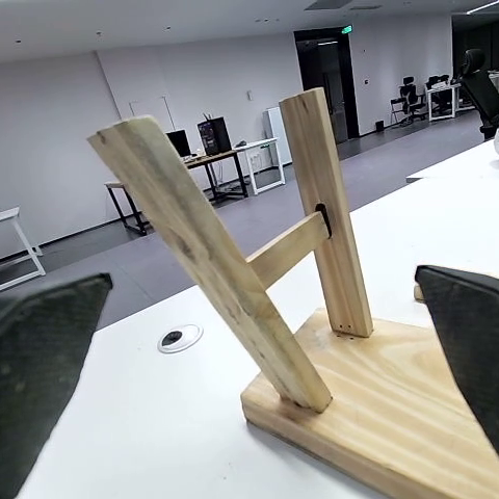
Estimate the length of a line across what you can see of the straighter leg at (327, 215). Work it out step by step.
Actual size ≈ 19.9 cm
Edges: (300, 94), (355, 336)
Size in the image = sqrt((355 - 300)^2 + (336 - 94)^2) = 248 px
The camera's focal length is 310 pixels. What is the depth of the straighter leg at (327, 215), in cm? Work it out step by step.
Depth = focal length * actual size / size in the image = 310 * 19.9 / 248 = 24.9 cm
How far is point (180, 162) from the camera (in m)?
0.15
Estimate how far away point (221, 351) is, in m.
0.35
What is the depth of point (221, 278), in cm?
16.9
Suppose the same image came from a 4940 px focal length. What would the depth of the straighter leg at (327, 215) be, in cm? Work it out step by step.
Depth = focal length * actual size / size in the image = 4940 * 19.9 / 248 = 396.4 cm
